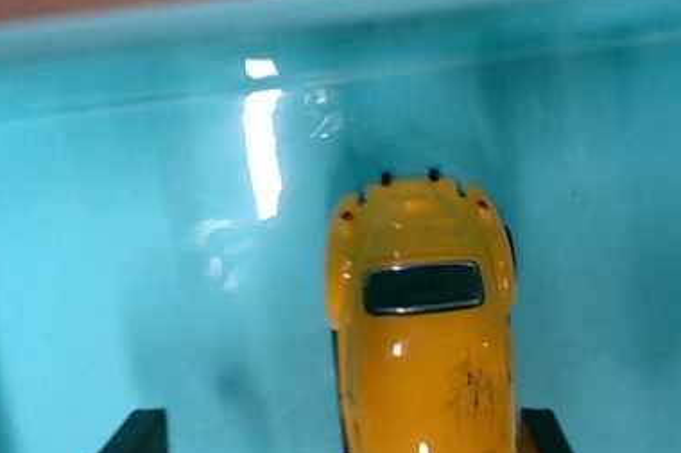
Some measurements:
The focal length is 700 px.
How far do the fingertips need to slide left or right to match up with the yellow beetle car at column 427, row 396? right 0.018 metres
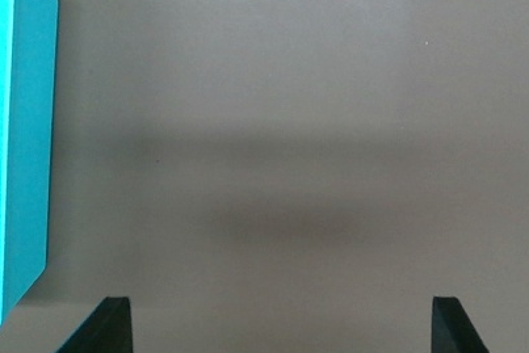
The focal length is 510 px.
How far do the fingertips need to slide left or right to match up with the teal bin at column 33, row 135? left 0.254 metres
